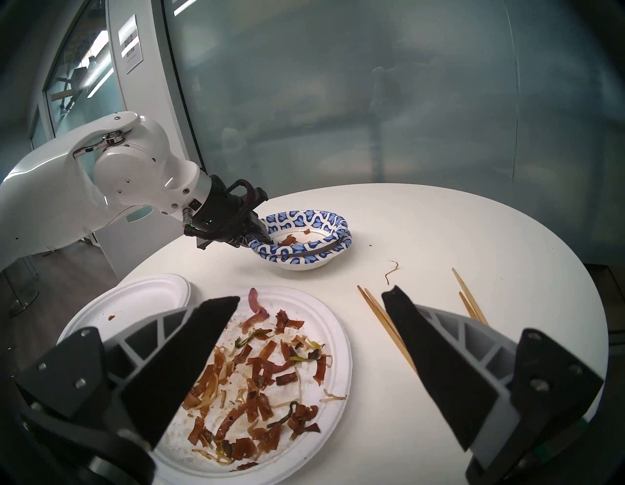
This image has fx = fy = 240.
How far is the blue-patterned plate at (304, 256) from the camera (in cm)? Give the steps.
Physical size ≈ 16.6 cm
Edges: (250, 247), (349, 232)
Size in pixels = √((349 - 250)² + (247 - 232)²) = 100 px
Distance from the camera = focal length · physical size / size in pixels = 240 · 16.6 / 100 = 39.8 cm
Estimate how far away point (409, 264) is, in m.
0.38
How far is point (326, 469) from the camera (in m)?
0.16
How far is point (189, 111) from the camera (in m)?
1.11
